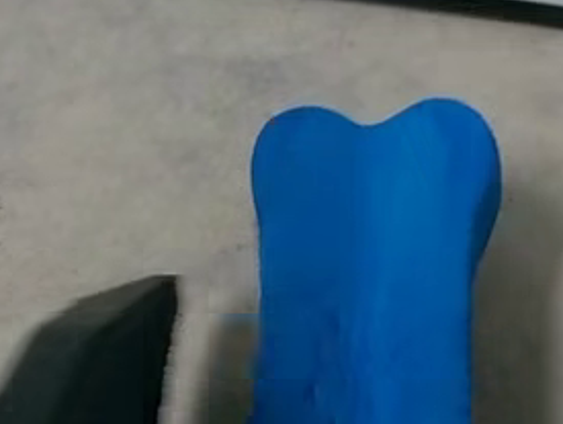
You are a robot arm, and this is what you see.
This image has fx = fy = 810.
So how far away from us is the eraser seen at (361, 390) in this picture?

3.8 inches

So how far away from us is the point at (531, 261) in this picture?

5.0 inches

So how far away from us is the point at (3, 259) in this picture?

5.1 inches

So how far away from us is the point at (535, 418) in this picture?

4.5 inches

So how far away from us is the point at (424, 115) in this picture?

4.4 inches

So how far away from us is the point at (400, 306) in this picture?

4.0 inches

